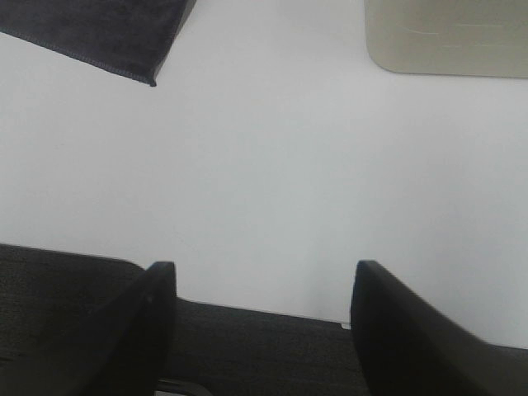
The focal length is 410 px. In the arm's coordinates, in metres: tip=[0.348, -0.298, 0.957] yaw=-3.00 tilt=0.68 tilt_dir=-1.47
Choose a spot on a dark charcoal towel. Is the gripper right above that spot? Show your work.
Dark charcoal towel: pixel (121, 36)
Where the gripper would land: (249, 309)
Gap right in the picture: about -0.122 m
Gap up in the picture: about 0.249 m
Picture right, in the arm's axes = (cos(yaw), sin(yaw)) = (cos(-3.00), sin(-3.00)) = (-0.990, -0.141)
Picture up, in the arm's axes = (-sin(yaw), cos(yaw)) = (0.141, -0.990)
Move = gap right * picture right + gap up * picture up = -0.122 * (-0.990, -0.141) + 0.249 * (0.141, -0.990) = (0.156, -0.229) m
Goal = tip + move = (0.348, -0.298) + (0.156, -0.229) = (0.504, -0.527) m
Distance to move = sqrt(0.156^2 + (-0.229)^2) = 0.277 m
Lined up (within 0.02 m)? 0.277 >= 0.02, so no
